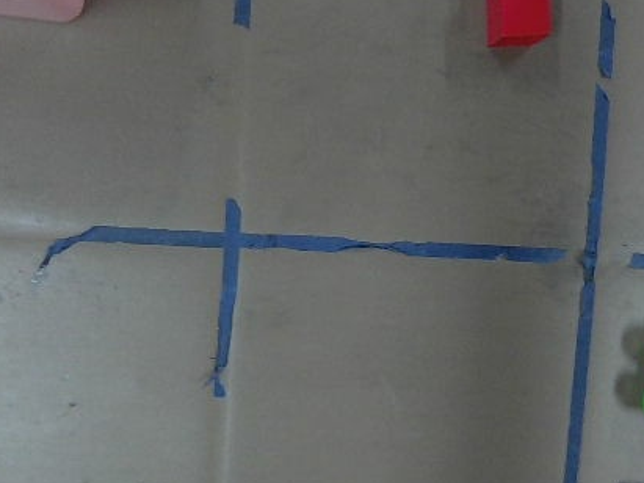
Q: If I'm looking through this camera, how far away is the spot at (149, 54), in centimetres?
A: Depth: 45cm.
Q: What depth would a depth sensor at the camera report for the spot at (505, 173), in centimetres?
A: It's roughly 47cm from the lens.
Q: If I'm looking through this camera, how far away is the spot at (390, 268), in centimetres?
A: Roughly 47cm.
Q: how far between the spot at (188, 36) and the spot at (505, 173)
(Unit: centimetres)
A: My estimate is 22cm.
